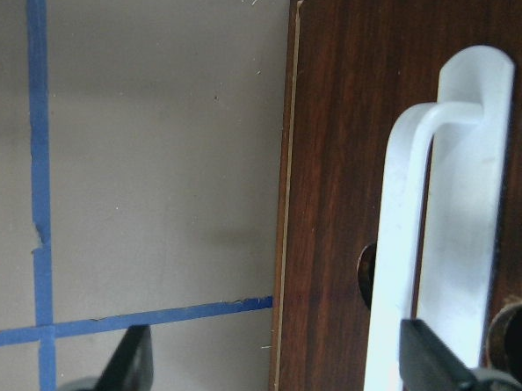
Q: how far is the handle near 464,126 away from the gripper tips
Measure in cm. Answer in JSON.
A: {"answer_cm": 10.5}
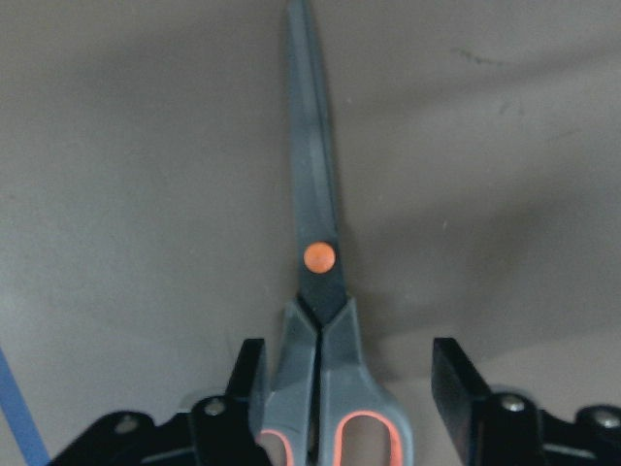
Q: how far is the blade near 322,290 away from the gripper tips
Measure in cm. Answer in JSON.
A: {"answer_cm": 4.0}
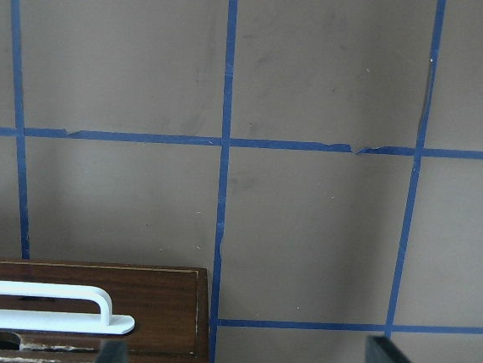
Q: how far is the handle away from the gripper tips
Measure in cm. Answer in JSON.
A: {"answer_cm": 23.6}
